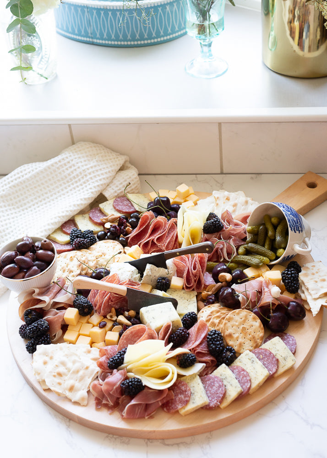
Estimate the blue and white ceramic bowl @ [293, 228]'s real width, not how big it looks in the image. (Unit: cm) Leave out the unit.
10.8

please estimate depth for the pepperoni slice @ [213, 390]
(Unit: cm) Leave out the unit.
101.6

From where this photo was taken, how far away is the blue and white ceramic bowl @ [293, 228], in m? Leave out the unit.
1.149

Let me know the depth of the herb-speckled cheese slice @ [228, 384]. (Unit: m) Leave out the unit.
1.018

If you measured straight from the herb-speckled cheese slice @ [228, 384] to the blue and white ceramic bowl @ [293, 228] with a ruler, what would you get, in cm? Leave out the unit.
27.6

